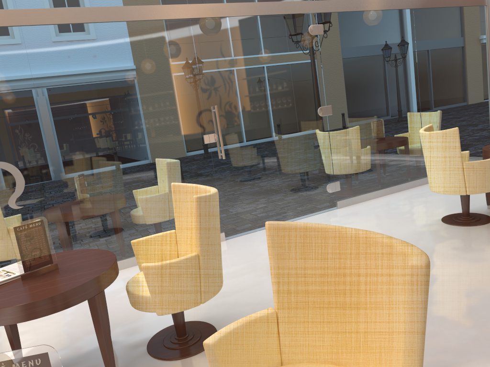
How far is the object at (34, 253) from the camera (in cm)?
248.5
